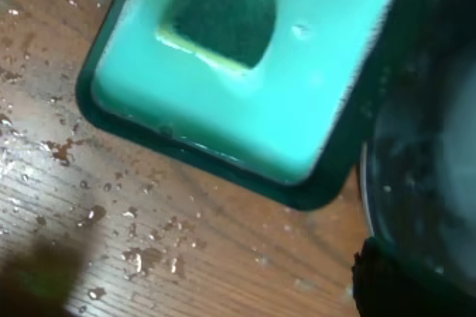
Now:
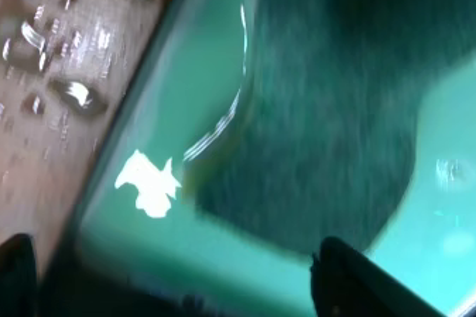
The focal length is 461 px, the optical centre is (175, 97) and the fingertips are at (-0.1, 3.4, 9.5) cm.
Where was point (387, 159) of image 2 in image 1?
out of view
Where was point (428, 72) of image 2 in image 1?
out of view
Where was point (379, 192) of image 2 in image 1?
[261, 18]
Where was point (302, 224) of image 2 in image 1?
[225, 27]
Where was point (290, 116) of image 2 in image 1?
out of view
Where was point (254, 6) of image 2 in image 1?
out of view
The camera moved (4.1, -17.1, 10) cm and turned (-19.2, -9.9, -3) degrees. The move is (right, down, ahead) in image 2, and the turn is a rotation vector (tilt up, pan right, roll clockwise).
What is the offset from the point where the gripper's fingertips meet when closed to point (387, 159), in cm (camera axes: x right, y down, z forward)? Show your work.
Same point in image 1: out of view, so can't triangulate
Estimated depth ~ 14.8 cm
Right of the camera = (x - centre x) * depth / focal length = (387 - 175) * 14.8 / 461 = 6.8 cm
Down from the camera = (y - centre y) * depth / focal length = (159 - 97) * 14.8 / 461 = 2.0 cm
Offset = (right, down, depth) - fingertips = (6.8, 2.0, 14.8) - (-0.1, 3.4, 9.5) = (6.9, -1.4, 5.3) cm
Would the fingertips close on that exact spot? no
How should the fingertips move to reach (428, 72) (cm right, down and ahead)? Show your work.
Same point in image 1: out of view, so can't triangulate
Estimated depth ~ 13.4 cm
Right of the camera = (x - centre x) * depth / focal length = (428 - 175) * 13.4 / 461 = 7.4 cm
Down from the camera = (y - centre y) * depth / focal length = (72 - 97) * 13.4 / 461 = -0.7 cm
Offset = (right, down, depth) - fingertips = (7.4, -0.7, 13.4) - (-0.1, 3.4, 9.5) = (7.5, -4.1, 3.9) cm
Would the fingertips close on that exact spot? no
